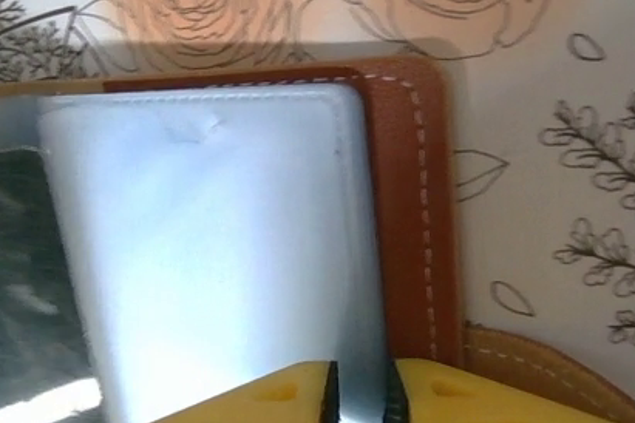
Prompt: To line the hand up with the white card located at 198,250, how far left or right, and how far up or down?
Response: About 2.7 cm to the left and 1.7 cm up.

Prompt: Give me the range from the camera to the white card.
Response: 9.7 cm from the camera.

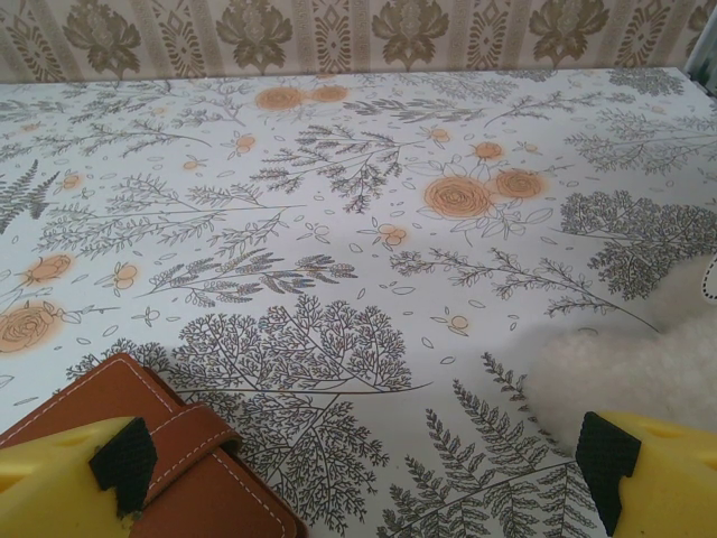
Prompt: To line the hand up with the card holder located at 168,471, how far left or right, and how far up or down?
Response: About 6.4 cm to the left and 4.9 cm down.

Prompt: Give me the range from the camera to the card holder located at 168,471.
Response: 14.2 cm from the camera.

